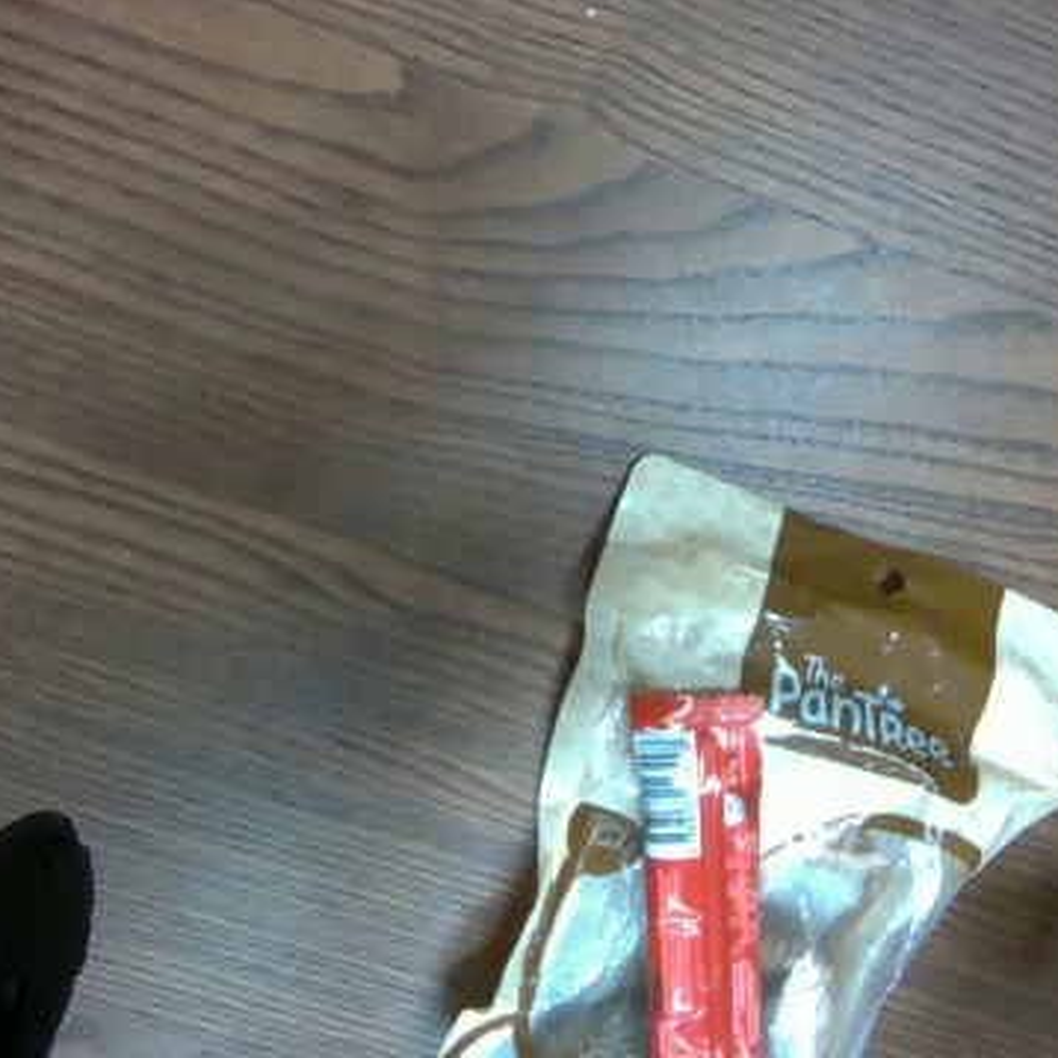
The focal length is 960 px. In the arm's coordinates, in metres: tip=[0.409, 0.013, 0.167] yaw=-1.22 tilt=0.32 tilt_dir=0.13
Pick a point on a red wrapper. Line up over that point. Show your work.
Red wrapper: pixel (693, 728)
Spot straight below the gripper: (532, 563)
Error right in the image ≈ 0.041 m
Error up in the image ≈ -0.037 m
Image right, in the arm's axes = (cos(yaw), sin(yaw)) = (cos(-1.22), sin(-1.22)) = (0.344, -0.939)
Image up, in the arm's axes = (-sin(yaw), cos(yaw)) = (0.939, 0.344)
Move = error right × image right + error up × image up = 0.041 × (0.344, -0.939) + (-0.037) × (0.939, 0.344) = (-0.021, -0.051) m
Goal = tip + move = (0.409, 0.013) + (-0.021, -0.051) = (0.388, -0.038) m
Distance to move = √((-0.021)² + (-0.051)²) = 0.055 m
Lined up to begin with (within 0.02 m)? 0.055 ≥ 0.02, so no
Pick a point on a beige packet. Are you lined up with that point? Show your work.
Beige packet: pixel (929, 678)
Spot straight below the gripper: (532, 563)
Error right in the image ≈ 0.107 m
Error up in the image ≈ -0.028 m
Image right, in the arm's axes = (cos(yaw), sin(yaw)) = (cos(-1.22), sin(-1.22)) = (0.344, -0.939)
Image up, in the arm's axes = (-sin(yaw), cos(yaw)) = (0.939, 0.344)
Move = error right × image right + error up × image up = 0.107 × (0.344, -0.939) + (-0.028) × (0.939, 0.344) = (0.011, -0.110) m
Goal = tip + move = (0.409, 0.013) + (0.011, -0.110) = (0.420, -0.097) m
Distance to move = √(0.011² + (-0.110)²) = 0.111 m
Lined up (within 0.02 m)? 0.111 ≥ 0.02, so no
